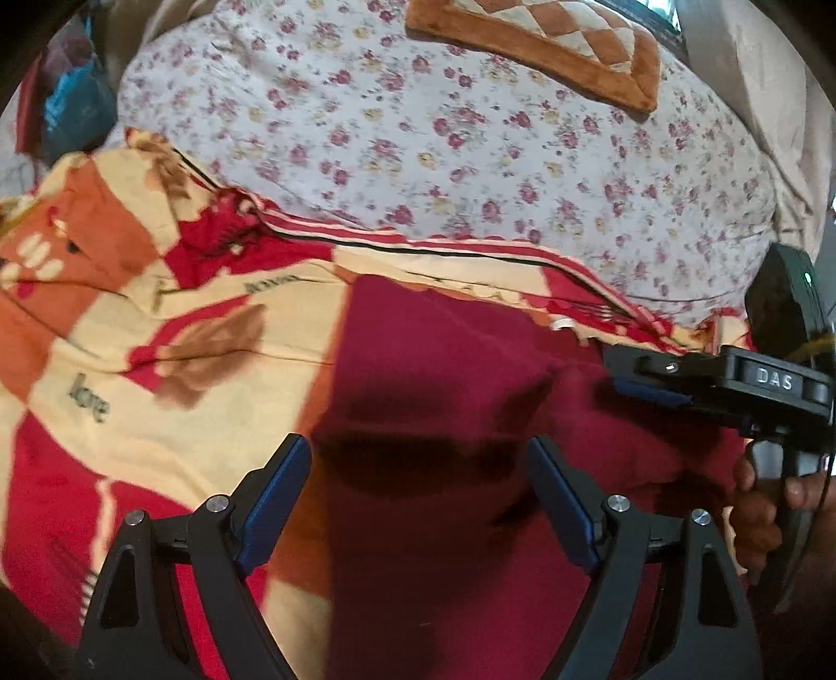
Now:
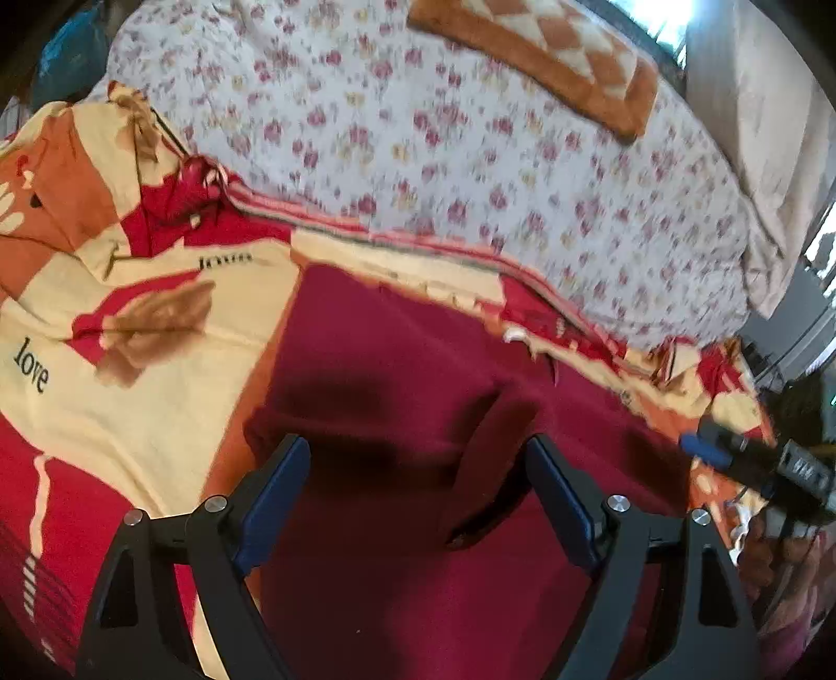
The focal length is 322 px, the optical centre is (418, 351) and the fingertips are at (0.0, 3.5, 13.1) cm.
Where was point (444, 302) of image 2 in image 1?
[491, 300]
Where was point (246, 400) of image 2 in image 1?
[309, 410]
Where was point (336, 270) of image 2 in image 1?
[383, 280]
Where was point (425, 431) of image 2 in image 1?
[482, 424]
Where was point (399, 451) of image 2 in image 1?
[457, 445]
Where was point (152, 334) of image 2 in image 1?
[209, 358]
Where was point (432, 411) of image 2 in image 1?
[488, 404]
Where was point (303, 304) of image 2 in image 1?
[355, 316]
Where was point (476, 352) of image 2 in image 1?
[526, 344]
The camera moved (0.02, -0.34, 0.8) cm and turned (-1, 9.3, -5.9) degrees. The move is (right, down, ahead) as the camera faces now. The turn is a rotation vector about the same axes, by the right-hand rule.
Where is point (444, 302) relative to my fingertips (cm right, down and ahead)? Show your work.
Same point in image 1: (491, 300)
Lens distortion: small
Corrected for the turn = (491, 300) rotated by (1, -9.3, 5.9) degrees = (443, 300)
Disparity in y = 300 - 302 = -2 px, too small to triangulate
Depth ≈ 36.9 cm
Right of the camera = (x - centre x) · depth / focal length = (444 - 418) · 36.9 / 322 = 3.0 cm
Down from the camera = (y - centre y) · depth / focal length = (302 - 351) · 36.9 / 322 = -5.6 cm
Offset = (right, down, depth) - fingertips = (3.0, -5.6, 36.9) - (0.0, 3.5, 13.1) = (3.0, -9.1, 23.8) cm
Would the fingertips close on that exact spot? no
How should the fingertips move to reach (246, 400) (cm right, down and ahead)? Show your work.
Same point in image 1: (309, 410)
Lens distortion: too large to triangulate
Depth ≈ 17.7 cm
Right of the camera ≈ -10.6 cm
Down from the camera ≈ 3.0 cm
Offset = (right, down, depth) - fingertips = (-10.6, 3.0, 17.7) - (0.0, 3.5, 13.1) = (-10.6, -0.5, 4.6) cm
Would the fingertips close on that exact spot? no
